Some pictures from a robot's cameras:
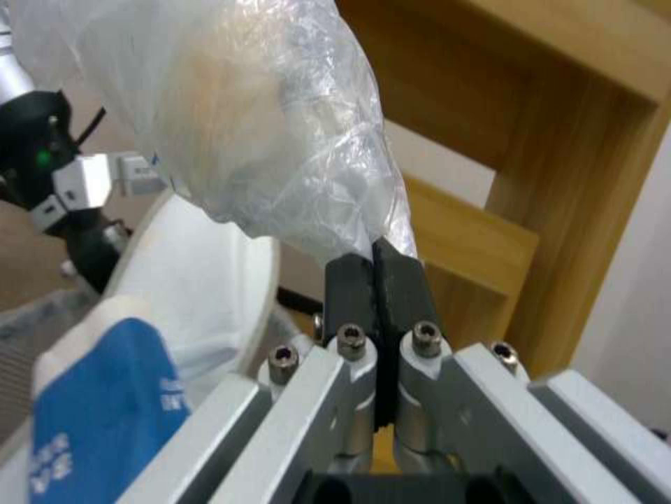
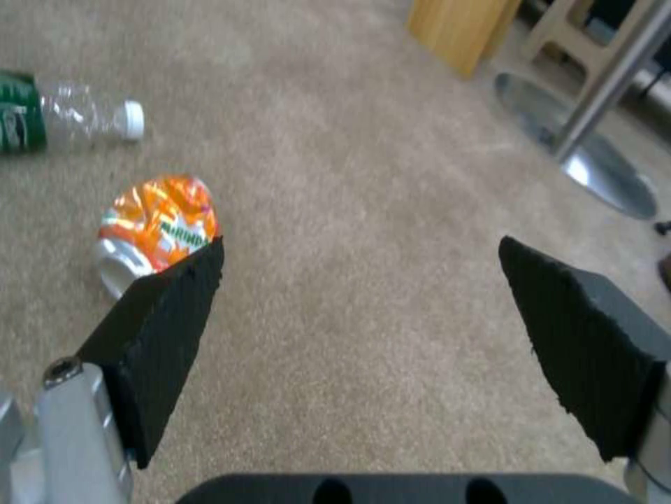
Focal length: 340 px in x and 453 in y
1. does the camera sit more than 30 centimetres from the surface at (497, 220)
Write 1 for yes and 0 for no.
1
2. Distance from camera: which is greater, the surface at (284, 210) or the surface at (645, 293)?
the surface at (645, 293)
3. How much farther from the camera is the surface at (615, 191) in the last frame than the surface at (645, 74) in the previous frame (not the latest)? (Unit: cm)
49.1 centimetres
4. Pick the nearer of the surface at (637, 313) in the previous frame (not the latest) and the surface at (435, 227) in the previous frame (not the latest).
the surface at (435, 227) in the previous frame (not the latest)
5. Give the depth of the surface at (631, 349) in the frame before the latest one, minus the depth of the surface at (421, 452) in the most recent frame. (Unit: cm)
115.7 centimetres
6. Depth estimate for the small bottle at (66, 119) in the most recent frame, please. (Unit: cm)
35.6 centimetres
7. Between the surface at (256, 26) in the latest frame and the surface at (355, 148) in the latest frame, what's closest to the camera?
the surface at (355, 148) in the latest frame
